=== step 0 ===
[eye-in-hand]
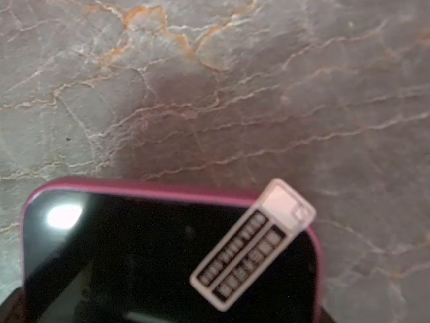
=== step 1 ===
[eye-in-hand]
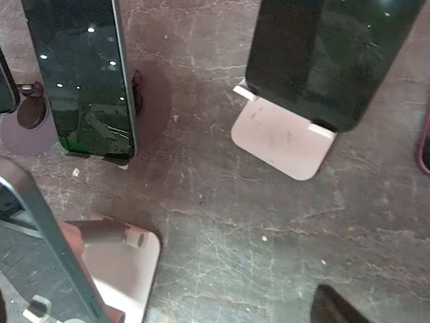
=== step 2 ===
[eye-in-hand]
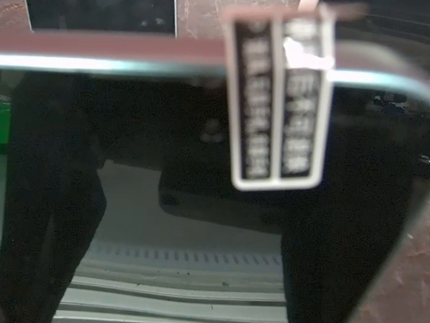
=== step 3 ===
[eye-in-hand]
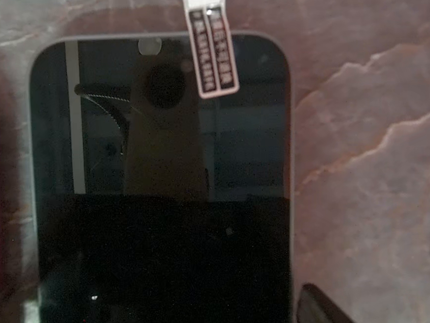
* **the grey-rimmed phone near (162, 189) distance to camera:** 9.2 centimeters
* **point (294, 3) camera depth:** 9.8 centimeters
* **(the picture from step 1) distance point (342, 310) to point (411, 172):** 18.6 centimeters
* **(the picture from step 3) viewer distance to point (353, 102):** 10.6 centimeters
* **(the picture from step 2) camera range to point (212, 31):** 25.3 centimeters
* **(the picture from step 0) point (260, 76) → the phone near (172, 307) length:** 7.3 centimeters
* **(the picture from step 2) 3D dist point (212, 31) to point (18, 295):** 22.4 centimeters
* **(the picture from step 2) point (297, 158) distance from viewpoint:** 4.4 centimeters
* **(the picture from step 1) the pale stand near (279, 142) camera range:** 26.0 centimeters
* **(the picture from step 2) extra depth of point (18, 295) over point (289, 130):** 2.7 centimeters
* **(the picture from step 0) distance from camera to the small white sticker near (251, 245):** 7.6 centimeters
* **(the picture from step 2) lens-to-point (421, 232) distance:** 22.5 centimeters
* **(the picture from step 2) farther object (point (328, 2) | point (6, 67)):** point (328, 2)
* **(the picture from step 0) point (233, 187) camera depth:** 11.6 centimeters
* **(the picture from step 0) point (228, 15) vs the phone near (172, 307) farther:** point (228, 15)
